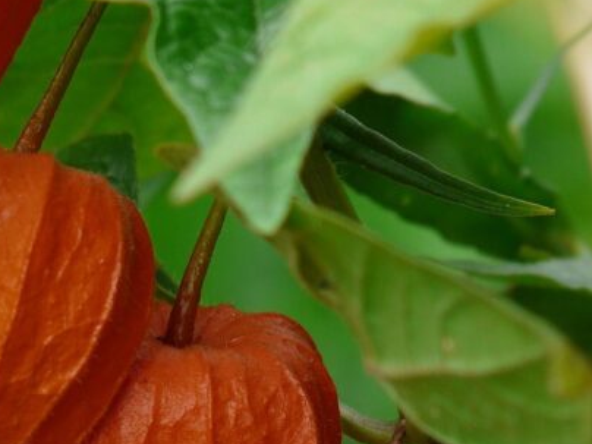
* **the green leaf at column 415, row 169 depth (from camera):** 12.0 inches.
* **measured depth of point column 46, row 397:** 11.4 inches.
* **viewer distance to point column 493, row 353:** 10.0 inches.
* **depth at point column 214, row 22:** 10.6 inches.
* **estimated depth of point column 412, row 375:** 10.3 inches.
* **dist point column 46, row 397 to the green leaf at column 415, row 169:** 1.9 inches.
